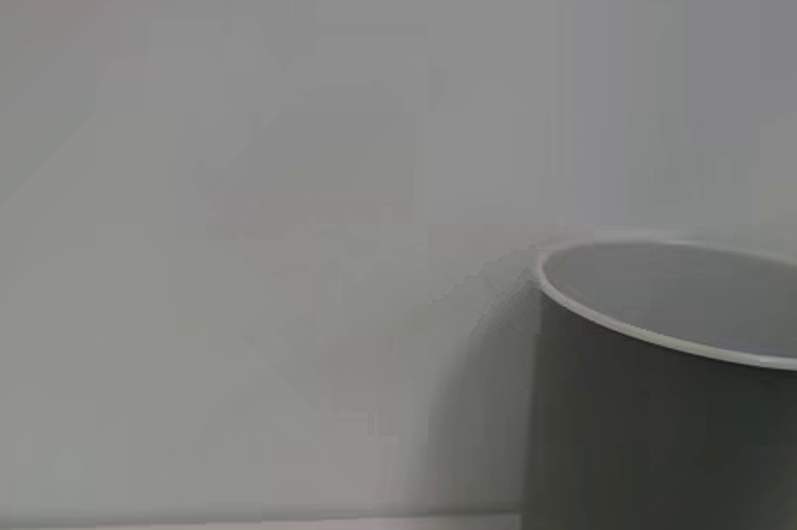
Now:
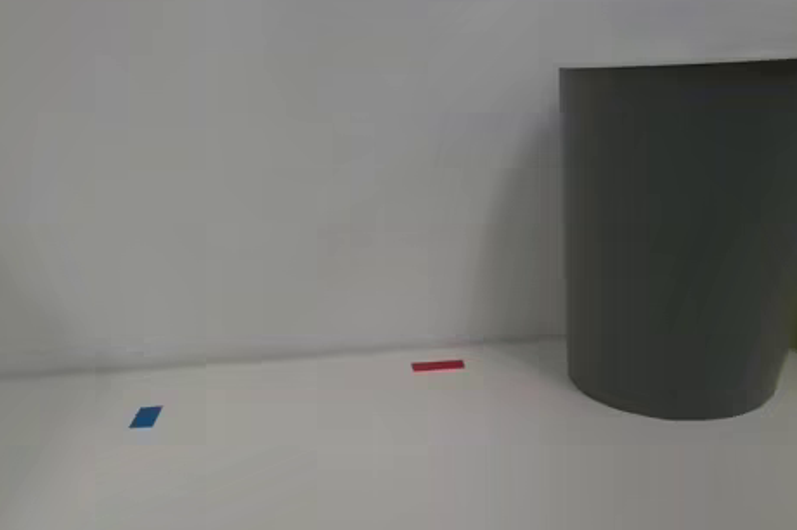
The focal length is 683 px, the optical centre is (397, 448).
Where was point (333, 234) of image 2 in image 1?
[261, 400]
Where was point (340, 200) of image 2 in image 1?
[272, 365]
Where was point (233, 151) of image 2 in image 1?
[144, 305]
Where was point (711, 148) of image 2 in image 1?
[714, 437]
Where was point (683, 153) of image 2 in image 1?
[682, 436]
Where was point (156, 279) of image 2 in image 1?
[43, 435]
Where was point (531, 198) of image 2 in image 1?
[490, 375]
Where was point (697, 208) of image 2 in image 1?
[689, 489]
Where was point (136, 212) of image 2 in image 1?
[18, 362]
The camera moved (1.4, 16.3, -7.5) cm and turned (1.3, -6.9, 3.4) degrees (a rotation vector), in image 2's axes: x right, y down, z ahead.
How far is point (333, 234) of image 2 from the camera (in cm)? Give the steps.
In image 1: (261, 400)
Lens distortion: small
With the camera's turn undone = (261, 400) rotated by (-1.3, 6.9, -3.4) degrees = (343, 422)
Shift in y = 422 - 234 = 188 px
Pixels from centre = 422 - 448 = -26 px
Depth = (focal length · move down - pixels from centre · move ahead) / shift = (683 · 16.3 - (-26) · (-7.5)) / 188 = (11132.9 - 195) / 188 = 10937.9 / 188 = 58.2 cm
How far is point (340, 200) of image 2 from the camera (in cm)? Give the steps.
In image 1: (272, 365)
Lens distortion: small
With the camera's turn undone = (272, 365) rotated by (-1.3, 6.9, -3.4) degrees = (352, 387)
Shift in y = 387 - 200 = 187 px
Pixels from centre = 387 - 448 = -61 px
Depth = (focal length · move down - pixels from centre · move ahead) / shift = (683 · 16.3 - (-61) · (-7.5)) / 187 = (11132.9 - 457.5) / 187 = 10675.4 / 187 = 57.1 cm
